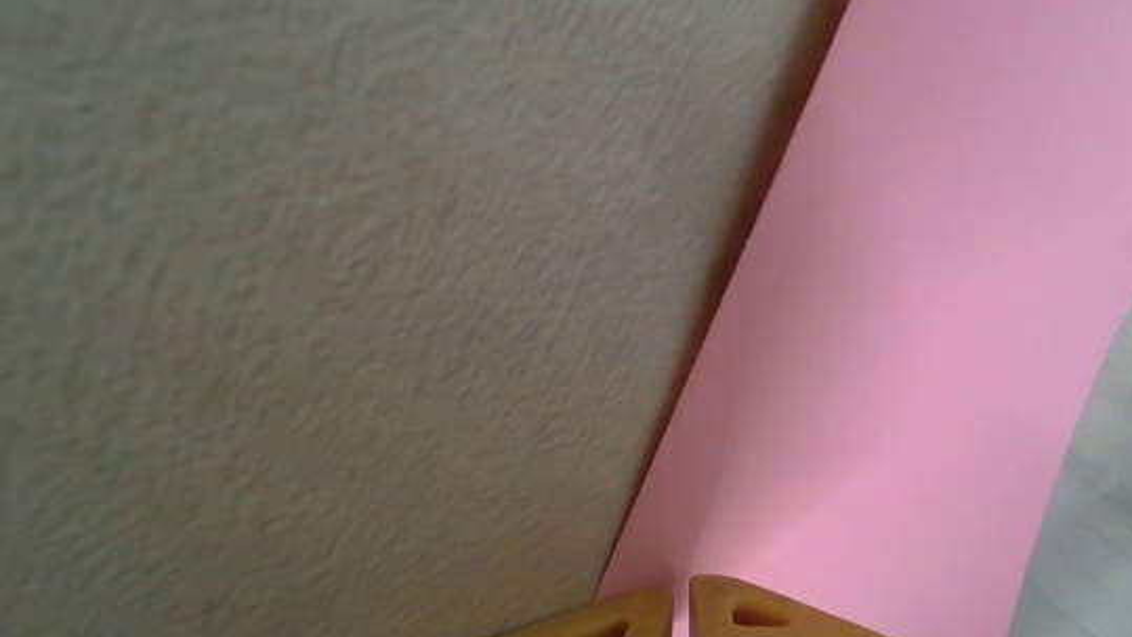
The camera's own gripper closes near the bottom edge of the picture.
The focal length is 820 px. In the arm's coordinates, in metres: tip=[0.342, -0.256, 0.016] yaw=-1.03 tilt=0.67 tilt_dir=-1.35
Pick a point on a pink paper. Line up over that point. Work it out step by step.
Pink paper: at (1023, 114)
Going straight down, the gripper lands at: (666, 608)
Error right in the picture ≈ 0.041 m
Error up in the picture ≈ 0.050 m
Picture right, in the arm's axes = (cos(yaw), sin(yaw)) = (cos(-1.03), sin(-1.03)) = (0.515, -0.857)
Picture up, in the arm's axes = (-sin(yaw), cos(yaw)) = (0.857, 0.515)
Move = error right × picture right + error up × picture up = 0.041 × (0.515, -0.857) + 0.050 × (0.857, 0.515) = (0.064, -0.009) m
New position = tip + move = (0.342, -0.256) + (0.064, -0.009) = (0.406, -0.265) m
Length of the move = √(0.064² + (-0.009)²) = 0.065 m
Lined up before moving (within 0.02 m)? 0.065 ≥ 0.02, so no
